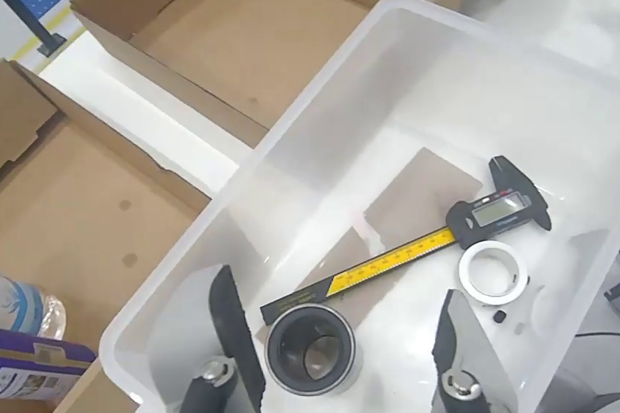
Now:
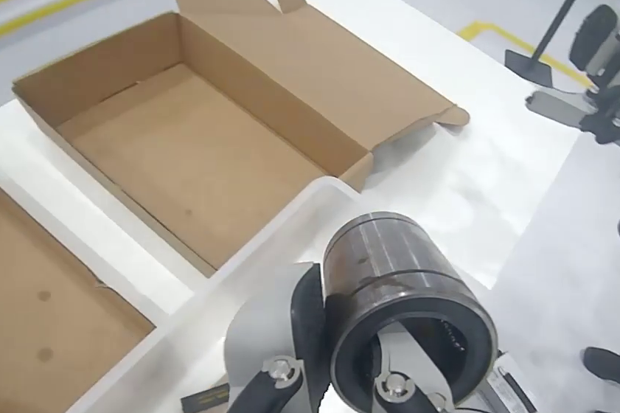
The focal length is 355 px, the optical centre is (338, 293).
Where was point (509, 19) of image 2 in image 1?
out of view
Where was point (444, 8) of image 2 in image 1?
out of view
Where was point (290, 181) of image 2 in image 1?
hidden
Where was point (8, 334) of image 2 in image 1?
[97, 244]
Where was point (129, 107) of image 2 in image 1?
[186, 11]
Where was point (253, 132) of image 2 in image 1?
[316, 2]
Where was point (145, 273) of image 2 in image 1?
[215, 170]
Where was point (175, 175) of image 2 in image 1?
[236, 66]
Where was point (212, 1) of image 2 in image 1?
out of view
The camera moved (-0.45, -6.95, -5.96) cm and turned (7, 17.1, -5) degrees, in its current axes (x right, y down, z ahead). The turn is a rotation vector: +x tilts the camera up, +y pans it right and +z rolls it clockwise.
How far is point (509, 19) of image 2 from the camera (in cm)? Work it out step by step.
Match in image 1: out of view, so can't triangulate
Estimated depth: about 228.3 cm
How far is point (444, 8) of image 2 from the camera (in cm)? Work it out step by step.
Match in image 1: out of view, so can't triangulate
Estimated depth: about 217.2 cm
